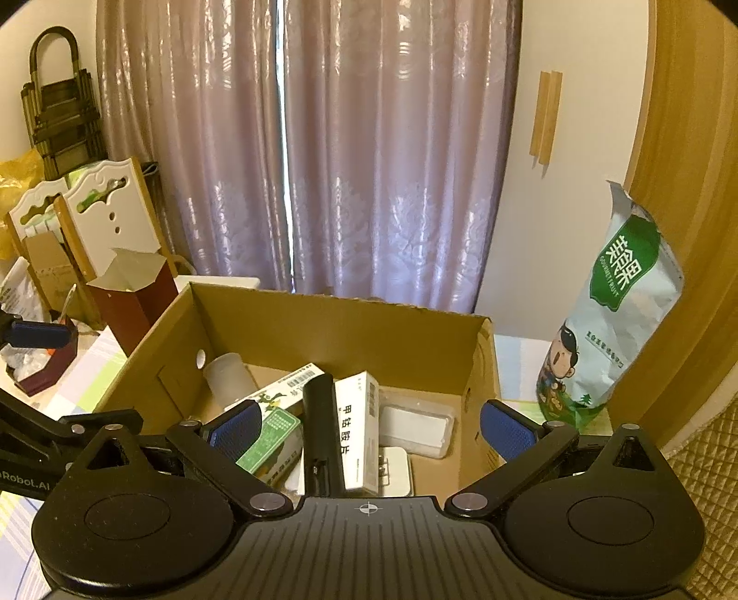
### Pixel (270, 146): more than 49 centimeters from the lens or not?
yes

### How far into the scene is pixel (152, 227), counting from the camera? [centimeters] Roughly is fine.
105 centimeters

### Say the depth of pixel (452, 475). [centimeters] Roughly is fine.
33 centimeters

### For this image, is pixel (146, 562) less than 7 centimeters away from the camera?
yes

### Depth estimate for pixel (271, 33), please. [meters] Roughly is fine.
0.86 meters

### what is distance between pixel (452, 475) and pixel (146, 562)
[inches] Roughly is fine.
13 inches

